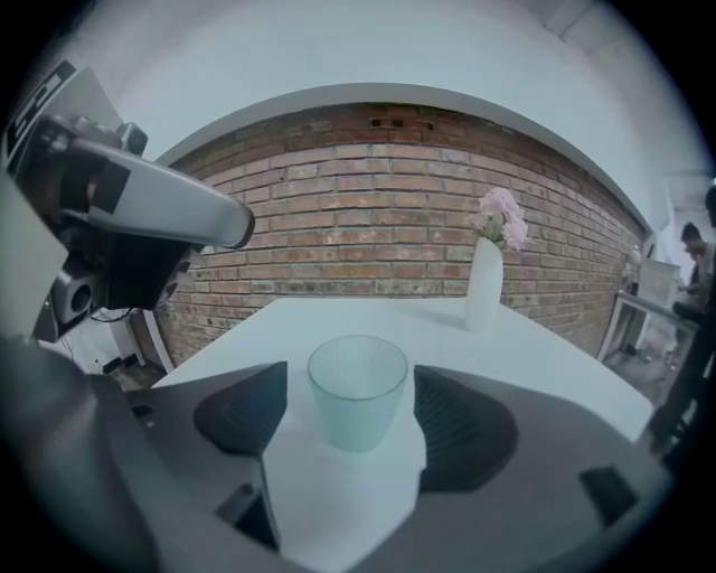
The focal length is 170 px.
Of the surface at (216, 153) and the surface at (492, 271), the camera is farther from the surface at (216, 153).
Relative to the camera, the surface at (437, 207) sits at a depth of 49.2 cm.
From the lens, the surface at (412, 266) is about 54.4 cm away.
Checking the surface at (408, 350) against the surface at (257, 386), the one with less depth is the surface at (257, 386).
